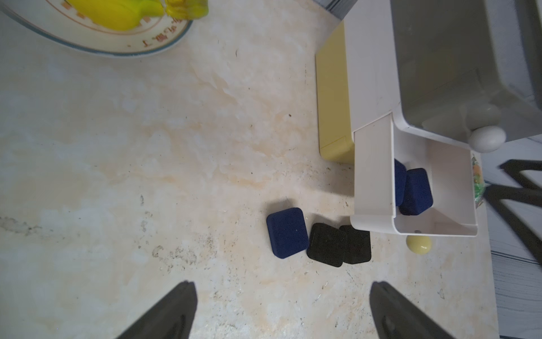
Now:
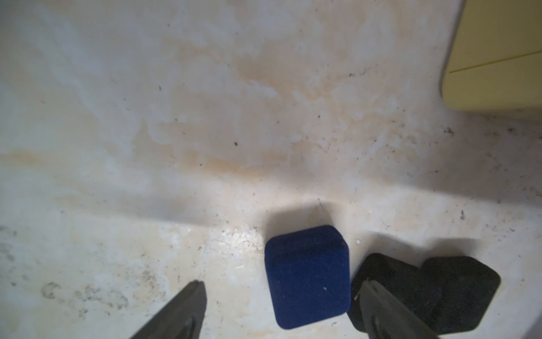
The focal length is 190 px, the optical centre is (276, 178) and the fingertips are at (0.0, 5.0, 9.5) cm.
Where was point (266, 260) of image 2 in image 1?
[267, 227]
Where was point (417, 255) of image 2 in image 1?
[335, 225]
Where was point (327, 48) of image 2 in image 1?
[280, 141]
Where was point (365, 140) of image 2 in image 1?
[299, 172]
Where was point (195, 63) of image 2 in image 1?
[238, 146]
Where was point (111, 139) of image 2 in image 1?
[205, 171]
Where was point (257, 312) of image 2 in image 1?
[264, 264]
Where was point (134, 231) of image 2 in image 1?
[206, 213]
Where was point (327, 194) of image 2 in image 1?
[289, 194]
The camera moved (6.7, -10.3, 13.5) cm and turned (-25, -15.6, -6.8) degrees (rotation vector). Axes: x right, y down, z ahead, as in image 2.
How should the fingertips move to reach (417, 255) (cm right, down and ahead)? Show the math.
Match in image 1: (335, 225)
Lens distortion: small
Without the rotation = (335, 225) rotated by (25, 15.6, 6.8) degrees = (395, 152)
Disparity in y = 152 - 255 = -103 px
Pixels from centre = 152 - 178 = -26 px
Depth = (focal length * move down - pixels from centre * move ahead) / disparity = (190 * (-10.3) - (-26) * 13.5) / (-103) = (-1957 - (-351)) / (-103) = -1606 / (-103) = 15.6 cm
Right of the camera: about 11.6 cm
Down from the camera: about 5.9 cm
Offset = (right, down, depth) - fingertips = (11.6, 5.9, 15.6) - (0.0, 5.0, 9.5) = (11.6, 0.9, 6.1) cm
Between the fingers? no
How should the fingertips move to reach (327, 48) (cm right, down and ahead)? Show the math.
Match in image 1: (280, 141)
Lens distortion: small, but non-square pixels can throw off triangulation
Depth: about 10.2 cm
Right of the camera: about 2.7 cm
Down from the camera: about -6.6 cm
Offset = (right, down, depth) - fingertips = (2.7, -6.6, 10.2) - (0.0, 5.0, 9.5) = (2.7, -11.6, 0.7) cm
Between the fingers? no
